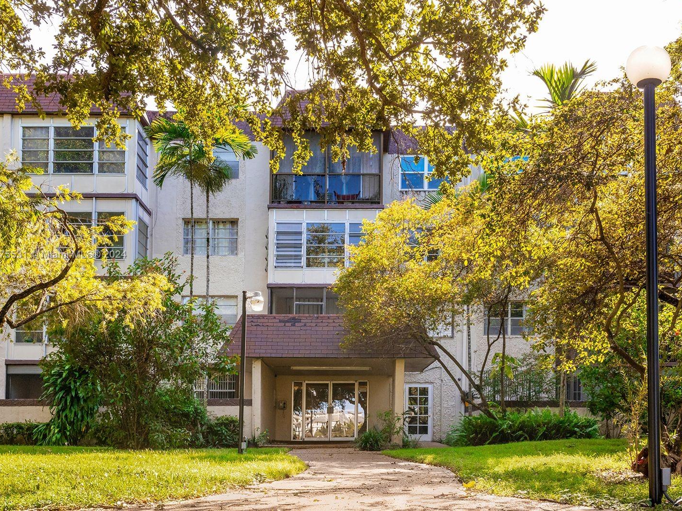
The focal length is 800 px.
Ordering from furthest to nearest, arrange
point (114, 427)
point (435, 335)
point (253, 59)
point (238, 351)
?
1. point (435, 335)
2. point (238, 351)
3. point (114, 427)
4. point (253, 59)

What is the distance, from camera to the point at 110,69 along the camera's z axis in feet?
32.7

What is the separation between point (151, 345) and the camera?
772 inches

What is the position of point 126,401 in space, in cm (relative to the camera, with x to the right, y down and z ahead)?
(-524, 356, 1954)

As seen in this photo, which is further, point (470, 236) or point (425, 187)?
point (425, 187)

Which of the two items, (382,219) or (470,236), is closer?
(470,236)

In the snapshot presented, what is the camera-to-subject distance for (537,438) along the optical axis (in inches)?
845

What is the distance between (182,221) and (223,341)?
35.9 feet

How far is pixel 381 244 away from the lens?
869 inches

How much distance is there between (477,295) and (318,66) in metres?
12.2

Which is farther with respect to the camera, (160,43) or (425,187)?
(425,187)

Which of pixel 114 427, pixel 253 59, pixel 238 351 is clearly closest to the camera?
pixel 253 59

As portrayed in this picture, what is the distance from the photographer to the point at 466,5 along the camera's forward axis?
372 inches

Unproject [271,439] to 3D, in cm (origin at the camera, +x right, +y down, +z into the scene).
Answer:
(-242, 643, 2780)

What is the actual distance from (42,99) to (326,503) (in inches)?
909

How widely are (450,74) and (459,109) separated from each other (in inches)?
17.9

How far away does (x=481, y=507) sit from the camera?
868cm

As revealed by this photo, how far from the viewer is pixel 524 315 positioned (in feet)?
94.9

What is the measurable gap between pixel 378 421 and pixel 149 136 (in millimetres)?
12757

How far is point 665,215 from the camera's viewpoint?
10.9 m

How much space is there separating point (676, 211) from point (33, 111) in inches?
898

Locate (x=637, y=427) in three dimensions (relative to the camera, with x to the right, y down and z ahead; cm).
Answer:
(424, 246, 1129)

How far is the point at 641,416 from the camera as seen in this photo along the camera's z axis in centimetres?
1967
